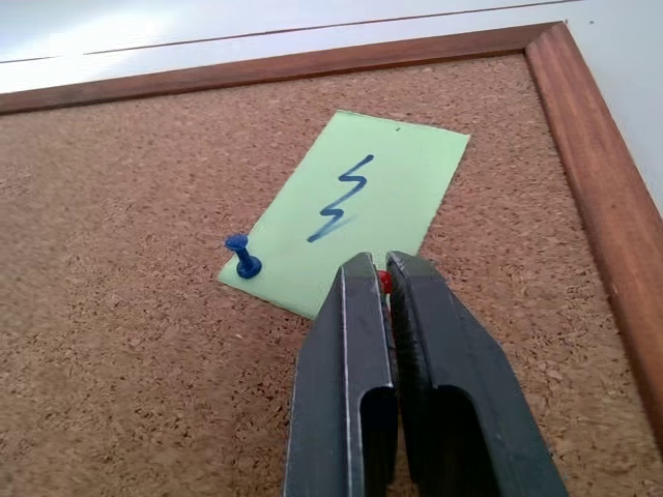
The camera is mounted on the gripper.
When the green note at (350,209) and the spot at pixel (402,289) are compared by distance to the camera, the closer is the spot at pixel (402,289).
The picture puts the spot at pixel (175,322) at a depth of 11.7 cm.
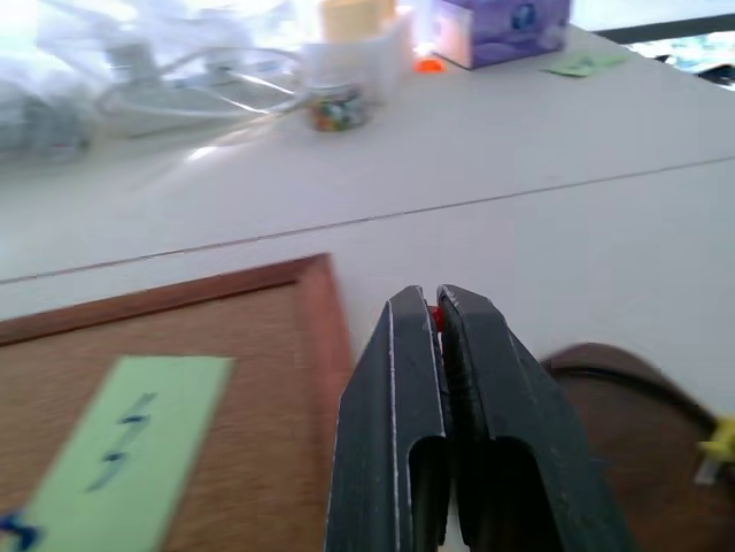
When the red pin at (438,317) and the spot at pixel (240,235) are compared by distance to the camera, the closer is the red pin at (438,317).
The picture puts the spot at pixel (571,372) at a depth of 17.0 cm.
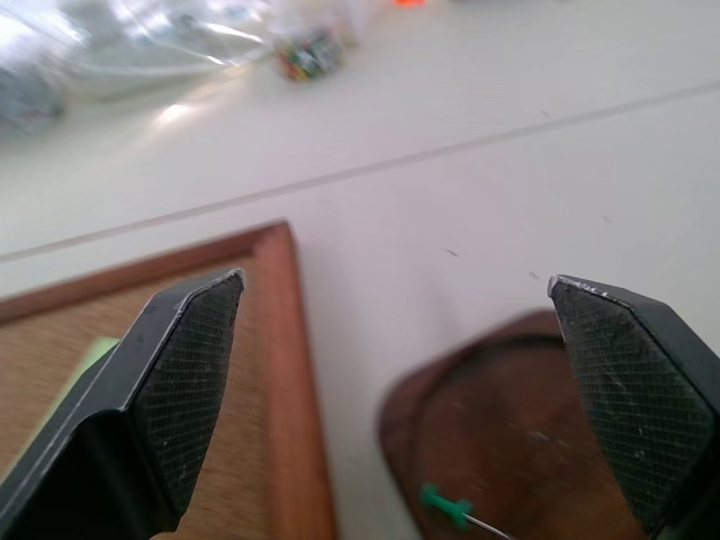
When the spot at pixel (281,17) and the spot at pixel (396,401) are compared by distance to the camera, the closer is the spot at pixel (396,401).
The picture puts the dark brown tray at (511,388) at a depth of 14.4 cm.
